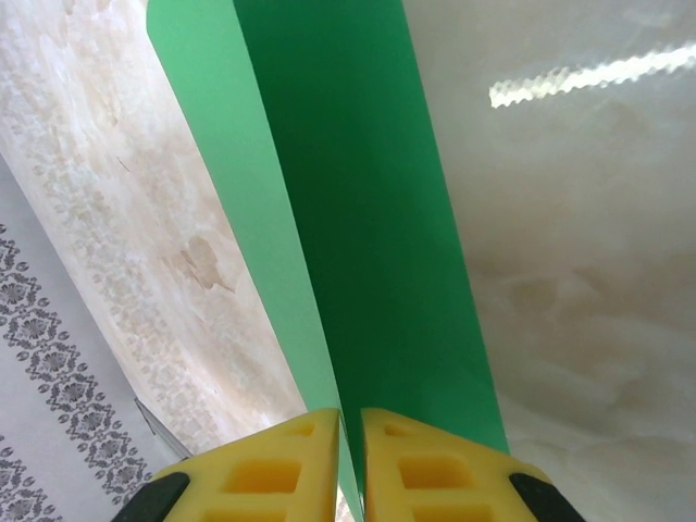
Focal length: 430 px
How far past the fingertips, in the pointing direction, is the green sheet at (315, 140)? (in millimeters)

Roughly 17 mm.

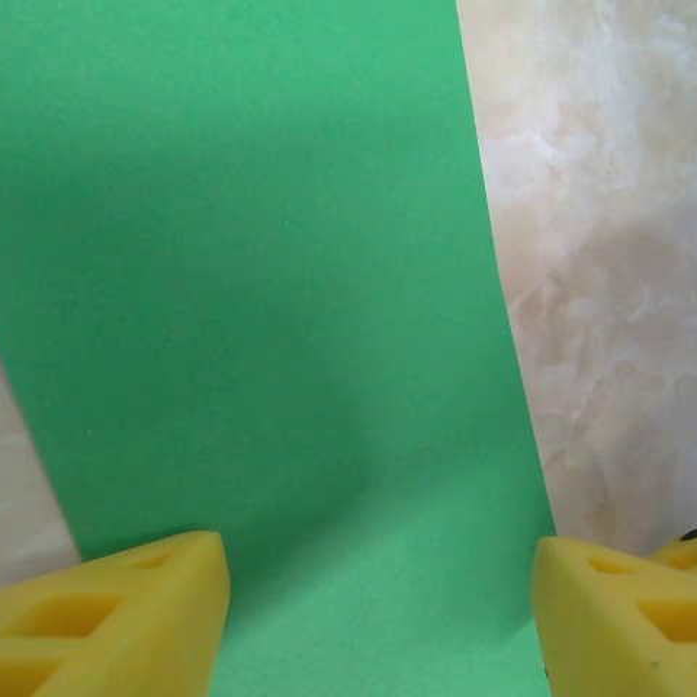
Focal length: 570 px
How far past the fingertips, in the pointing direction, is the green sheet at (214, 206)? (in millimeters)

Roughly 24 mm.

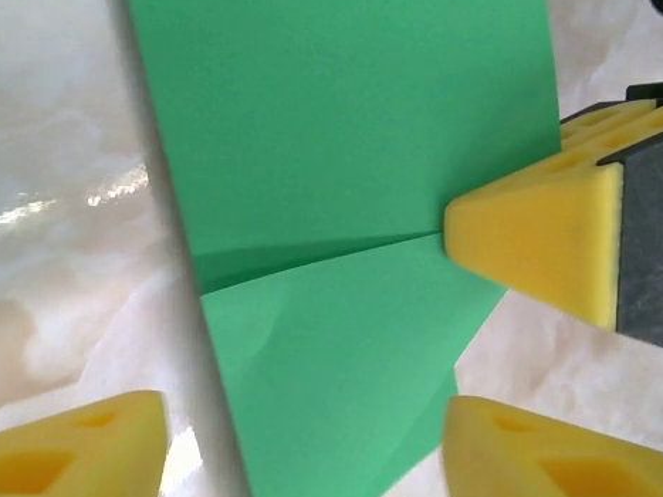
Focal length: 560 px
How far past the fingertips, in the pointing direction, is the green paper at (341, 392)? (in millimeters)

Roughly 45 mm.

